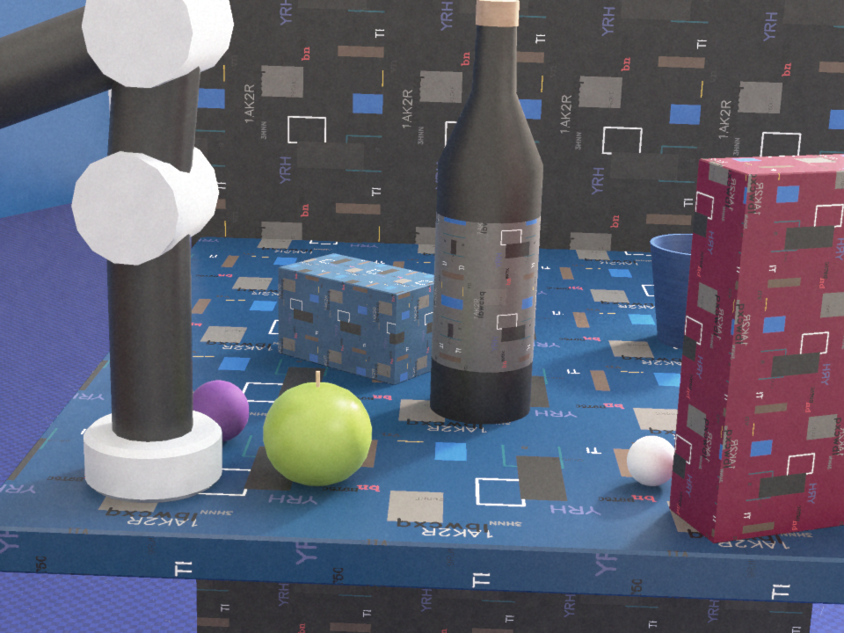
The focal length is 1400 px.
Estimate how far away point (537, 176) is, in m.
0.989
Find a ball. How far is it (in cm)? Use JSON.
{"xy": [222, 406], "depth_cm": 94.8}
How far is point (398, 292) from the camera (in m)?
1.084
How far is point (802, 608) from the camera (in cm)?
169.0
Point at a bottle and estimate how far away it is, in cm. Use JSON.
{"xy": [487, 240], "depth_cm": 98.3}
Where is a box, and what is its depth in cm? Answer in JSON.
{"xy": [357, 316], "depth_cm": 110.8}
